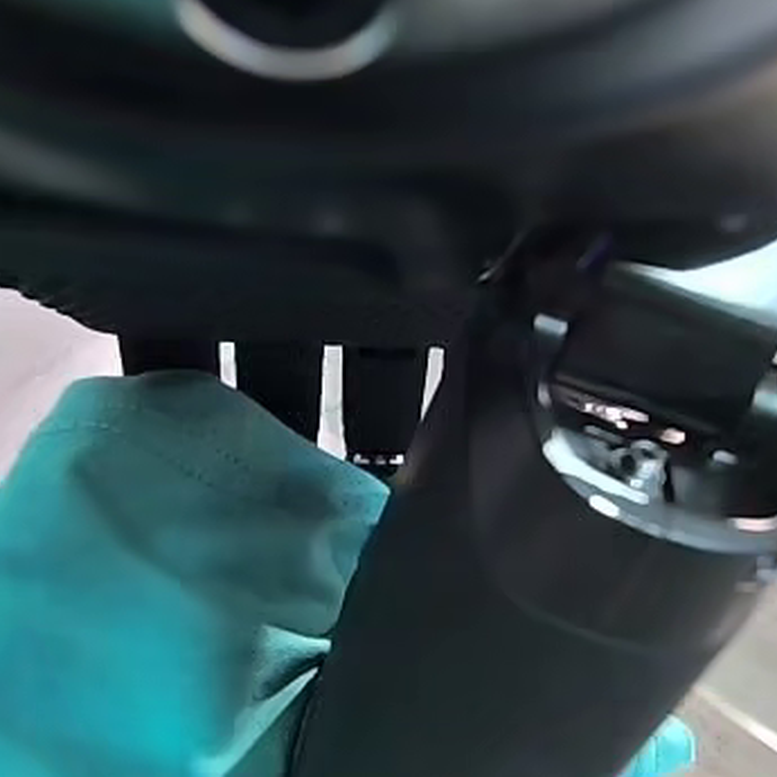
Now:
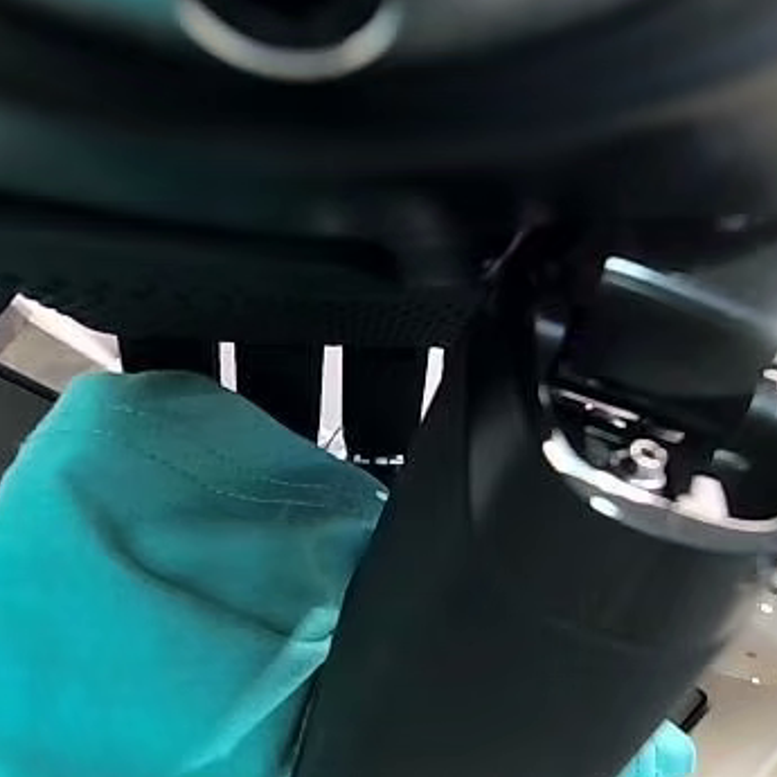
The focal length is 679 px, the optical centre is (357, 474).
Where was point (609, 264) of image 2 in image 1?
moved
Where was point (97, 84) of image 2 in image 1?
on the gripper
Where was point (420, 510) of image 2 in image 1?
on the gripper
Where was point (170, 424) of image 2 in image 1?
moved
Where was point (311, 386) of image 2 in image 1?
on the gripper
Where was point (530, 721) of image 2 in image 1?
on the gripper
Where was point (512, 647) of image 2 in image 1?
on the gripper
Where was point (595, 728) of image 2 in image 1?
on the gripper
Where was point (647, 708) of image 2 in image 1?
on the gripper
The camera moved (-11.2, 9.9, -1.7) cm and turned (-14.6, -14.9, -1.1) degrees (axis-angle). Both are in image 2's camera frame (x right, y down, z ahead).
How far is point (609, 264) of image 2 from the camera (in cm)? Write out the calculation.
Match in image 1: it moved, so can't triangulate
Depth by eye ≈ 6.4 cm
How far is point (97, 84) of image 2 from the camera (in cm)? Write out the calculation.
Match in image 1: it moves with the camera, so can't triangulate
Depth by eye ≈ 4.9 cm
